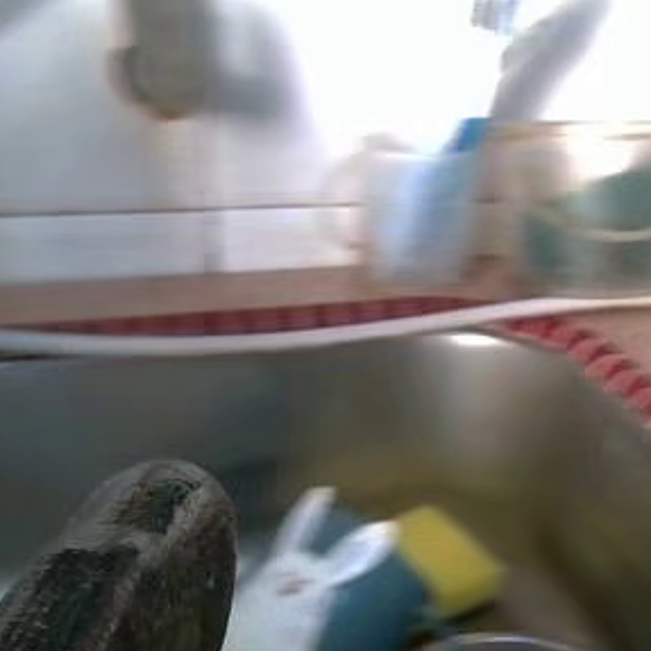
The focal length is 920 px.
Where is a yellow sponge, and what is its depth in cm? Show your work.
Location: (450, 559)
Opposite edges: (420, 508), (478, 606)
Size in the image = √((478 - 420)² + (606 - 508)²) = 114 px
True size ≈ 6.7 cm
Depth = focal length · true size / size in the image = 920 · 6.7 / 114 = 54.1 cm
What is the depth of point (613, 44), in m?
0.554
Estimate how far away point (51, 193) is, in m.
0.485
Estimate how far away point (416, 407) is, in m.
0.512
